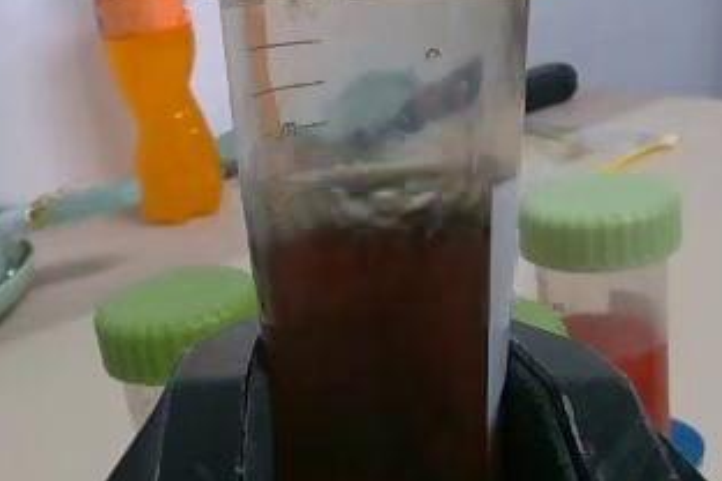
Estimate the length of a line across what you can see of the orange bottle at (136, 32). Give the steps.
Physical size ≈ 5.7 cm
Edges: (104, 41), (189, 20)
Size in pixels = sqrt((189 - 104)^2 + (41 - 20)^2) = 88 px
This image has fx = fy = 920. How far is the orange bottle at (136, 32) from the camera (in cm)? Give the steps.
Distance from the camera = focal length * physical size / size in pixels = 920 * 5.7 / 88 = 59.6 cm
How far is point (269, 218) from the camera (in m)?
0.080
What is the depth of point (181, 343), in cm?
17.1
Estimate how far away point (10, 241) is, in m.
0.520
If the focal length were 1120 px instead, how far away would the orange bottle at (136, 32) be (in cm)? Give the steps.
Distance from the camera = focal length * physical size / size in pixels = 1120 * 5.7 / 88 = 72.5 cm
